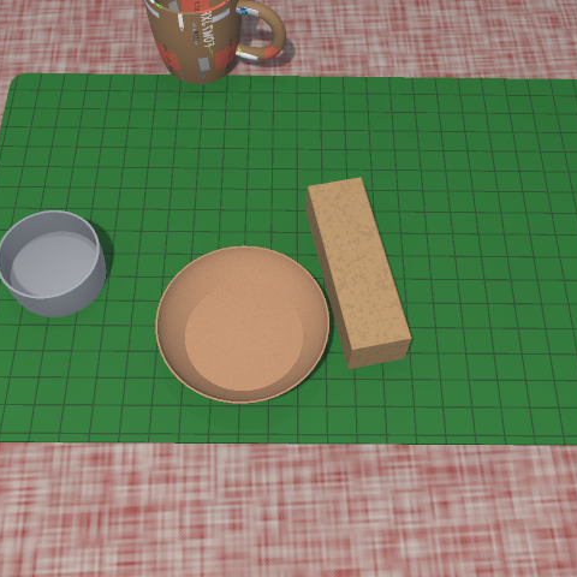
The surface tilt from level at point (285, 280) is 50 degrees.
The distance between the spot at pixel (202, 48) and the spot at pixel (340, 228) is 18.1 cm.
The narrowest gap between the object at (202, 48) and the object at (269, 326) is 16.6 cm.
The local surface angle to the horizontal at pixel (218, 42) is 87 degrees.
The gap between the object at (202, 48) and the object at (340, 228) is 12.6 cm.
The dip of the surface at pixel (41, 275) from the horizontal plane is 0 degrees.
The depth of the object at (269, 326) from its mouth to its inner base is 2.2 cm.
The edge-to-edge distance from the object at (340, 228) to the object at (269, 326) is 0.7 cm.
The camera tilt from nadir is 28 degrees.
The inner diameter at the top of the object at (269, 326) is 10.8 cm.
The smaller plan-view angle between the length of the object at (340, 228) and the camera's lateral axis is 78 degrees.
